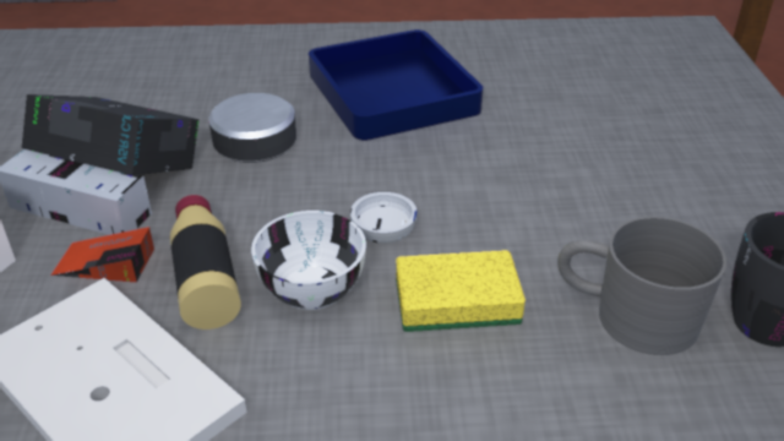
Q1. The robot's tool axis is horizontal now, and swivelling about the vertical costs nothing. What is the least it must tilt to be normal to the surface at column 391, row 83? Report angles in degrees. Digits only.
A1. 90

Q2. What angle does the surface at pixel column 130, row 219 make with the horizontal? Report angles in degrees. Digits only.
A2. 90

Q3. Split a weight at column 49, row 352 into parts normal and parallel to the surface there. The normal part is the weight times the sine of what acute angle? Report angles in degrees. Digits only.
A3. 90

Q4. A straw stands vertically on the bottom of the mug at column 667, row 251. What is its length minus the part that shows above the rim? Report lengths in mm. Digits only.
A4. 66

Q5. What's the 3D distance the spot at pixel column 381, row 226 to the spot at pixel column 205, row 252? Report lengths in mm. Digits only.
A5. 164

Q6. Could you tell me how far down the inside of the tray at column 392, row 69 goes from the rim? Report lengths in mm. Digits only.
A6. 23

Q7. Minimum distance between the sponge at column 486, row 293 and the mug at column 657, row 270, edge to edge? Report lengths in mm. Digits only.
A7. 32

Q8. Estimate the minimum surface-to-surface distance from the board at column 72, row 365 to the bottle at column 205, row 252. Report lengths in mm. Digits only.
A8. 15

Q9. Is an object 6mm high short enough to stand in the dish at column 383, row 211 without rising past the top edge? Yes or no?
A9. Yes.

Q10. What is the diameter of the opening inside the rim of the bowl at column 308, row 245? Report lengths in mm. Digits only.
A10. 83

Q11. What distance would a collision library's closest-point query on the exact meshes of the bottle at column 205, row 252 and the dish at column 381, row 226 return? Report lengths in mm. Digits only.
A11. 108

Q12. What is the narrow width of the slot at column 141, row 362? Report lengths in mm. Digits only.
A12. 13

